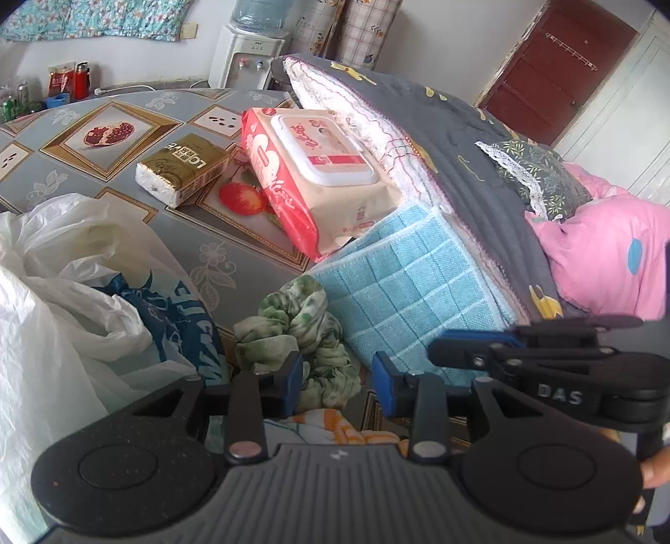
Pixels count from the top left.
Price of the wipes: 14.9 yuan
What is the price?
14.9 yuan
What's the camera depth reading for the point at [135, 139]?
approx. 26.6 cm
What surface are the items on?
A table with a patterned grey covering
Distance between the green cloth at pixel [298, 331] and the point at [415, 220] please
approx. 15.2 cm
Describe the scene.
A black gripper with blue-tipped jaws reaches toward a patterned table holding a pack of wipes, a small gold packet, a folded light blue cloth, a crumpled green cloth and a white plastic bag. Behind the table is a bed with dark grey bedding, a patterned pillow and something pink. A water dispenser and a dark red door are in the background.
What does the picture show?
A black gripper over a patterned table with wipes, cloths, a gold packet and a plastic bag, next to a bed.
